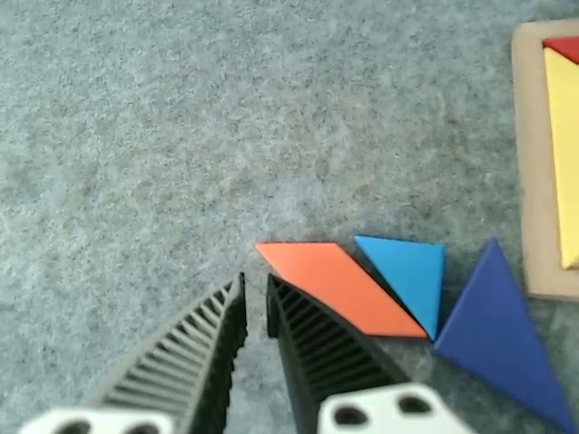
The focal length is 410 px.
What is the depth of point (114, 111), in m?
0.219
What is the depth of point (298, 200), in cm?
17.8
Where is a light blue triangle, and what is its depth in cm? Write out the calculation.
Position in the image: (407, 272)
Edges: (392, 289), (445, 248)
Size in pixels = sqrt((445 - 392)^2 + (289 - 248)^2) = 67 px
Actual size: about 2.4 cm
Distance from the camera = focal length * actual size / size in pixels = 410 * 2.4 / 67 = 14.7 cm
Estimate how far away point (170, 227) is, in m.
0.187
